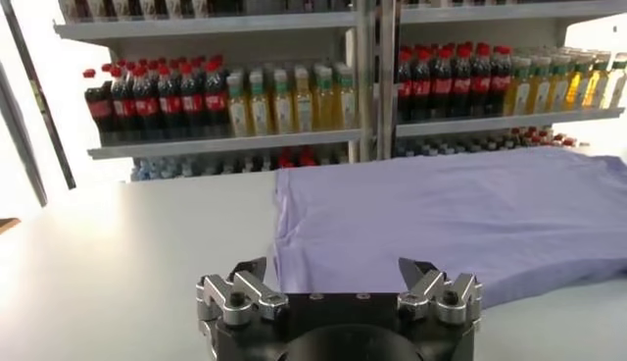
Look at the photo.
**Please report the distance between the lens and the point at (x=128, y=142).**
41.3 inches.

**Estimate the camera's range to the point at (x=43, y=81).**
56.1 inches.

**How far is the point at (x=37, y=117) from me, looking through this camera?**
63.4 inches.

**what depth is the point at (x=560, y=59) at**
43.5 inches.

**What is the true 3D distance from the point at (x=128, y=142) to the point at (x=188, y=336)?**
38.3 inches.

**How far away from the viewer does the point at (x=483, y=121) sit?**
44.1 inches.

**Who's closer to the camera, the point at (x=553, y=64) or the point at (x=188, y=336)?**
The point at (x=188, y=336).

